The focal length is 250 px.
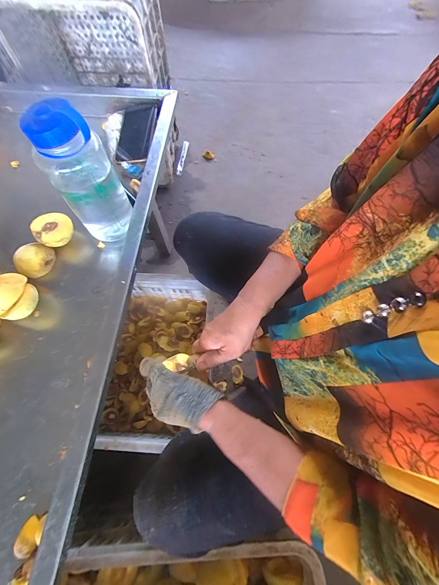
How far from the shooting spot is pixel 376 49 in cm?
140.5

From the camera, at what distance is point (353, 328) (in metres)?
0.219

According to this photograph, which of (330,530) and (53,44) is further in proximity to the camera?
(53,44)

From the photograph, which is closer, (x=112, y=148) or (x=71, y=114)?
(x=71, y=114)

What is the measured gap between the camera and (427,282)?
17.1cm

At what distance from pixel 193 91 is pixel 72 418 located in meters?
1.486

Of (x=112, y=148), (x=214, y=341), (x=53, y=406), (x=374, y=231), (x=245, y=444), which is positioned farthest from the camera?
(x=112, y=148)

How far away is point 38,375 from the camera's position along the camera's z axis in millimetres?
395

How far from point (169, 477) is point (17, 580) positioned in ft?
0.621

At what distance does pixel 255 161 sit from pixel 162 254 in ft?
1.886

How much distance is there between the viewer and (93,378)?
1.115 feet

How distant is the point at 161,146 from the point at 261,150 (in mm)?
761

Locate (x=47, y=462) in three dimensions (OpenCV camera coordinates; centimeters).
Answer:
(-23.6, 23.3, 35.0)

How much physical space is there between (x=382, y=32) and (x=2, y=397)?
230.6cm

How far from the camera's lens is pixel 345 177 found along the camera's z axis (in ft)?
0.988

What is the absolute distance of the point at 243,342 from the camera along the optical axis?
0.327m

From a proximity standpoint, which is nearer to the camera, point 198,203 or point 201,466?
point 201,466

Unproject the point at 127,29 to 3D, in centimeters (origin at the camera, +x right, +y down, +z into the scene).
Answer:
(-28.9, -82.7, 80.1)

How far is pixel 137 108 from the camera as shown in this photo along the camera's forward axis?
58.0 centimetres

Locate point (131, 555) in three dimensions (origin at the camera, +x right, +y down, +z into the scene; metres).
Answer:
(-0.141, 0.420, 0.406)

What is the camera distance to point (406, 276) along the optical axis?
18.8 cm

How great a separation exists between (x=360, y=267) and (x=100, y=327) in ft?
1.258

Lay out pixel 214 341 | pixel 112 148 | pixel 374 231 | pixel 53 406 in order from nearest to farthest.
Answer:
1. pixel 374 231
2. pixel 214 341
3. pixel 53 406
4. pixel 112 148
